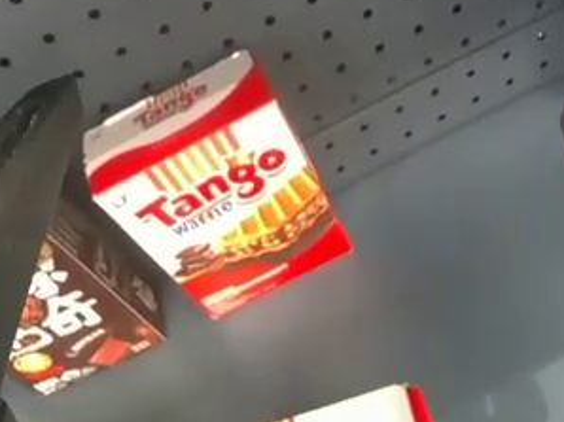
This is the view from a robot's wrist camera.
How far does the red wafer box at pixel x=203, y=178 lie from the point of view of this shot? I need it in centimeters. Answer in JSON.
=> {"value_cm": 30.7}
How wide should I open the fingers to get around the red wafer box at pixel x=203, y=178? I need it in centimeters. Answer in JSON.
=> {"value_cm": 9.7}
